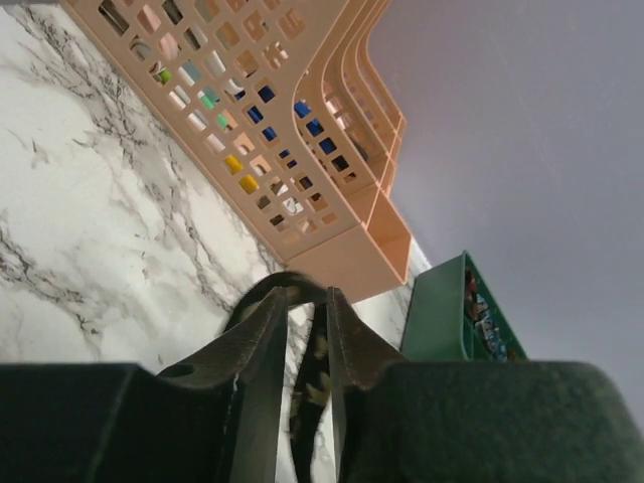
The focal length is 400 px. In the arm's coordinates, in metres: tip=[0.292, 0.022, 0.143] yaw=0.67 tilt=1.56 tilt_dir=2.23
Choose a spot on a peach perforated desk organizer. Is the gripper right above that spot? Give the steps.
Peach perforated desk organizer: pixel (267, 88)
Going straight down, the gripper lands at: (120, 376)
Offset right in the image ~ -0.008 m (measured in the arm's xy plane; from this camera angle, the point appears right of the landing spot)
Offset up in the image ~ 0.183 m
Image right, in the arm's axes = (cos(yaw), sin(yaw)) = (cos(0.67), sin(0.67)) = (0.784, 0.621)
Image up, in the arm's axes = (-sin(yaw), cos(yaw)) = (-0.621, 0.784)
Move = offset right * image right + offset up * image up = -0.008 * (0.784, 0.621) + 0.183 * (-0.621, 0.784) = (-0.120, 0.139) m
New position = tip + move = (0.292, 0.022) + (-0.120, 0.139) = (0.172, 0.161) m
Distance to move = sqrt((-0.120)**2 + 0.139**2) = 0.184 m
Lined up (within 0.02 m)? 0.184 >= 0.02, so no
